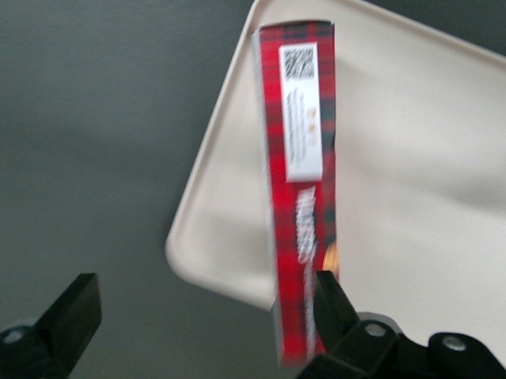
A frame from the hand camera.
What left/right and up/down correction puts the red cookie box located at (298, 208) dead ahead of the jaws? Report lengths in cm. No need to be exact. Positive means left and up. -> -5, 2
Could you work out how far sideways the hand needs to shift to line up with the tray located at (419, 171)? Report lengths in cm. No need to be exact. Use signs: + is left. -> -17
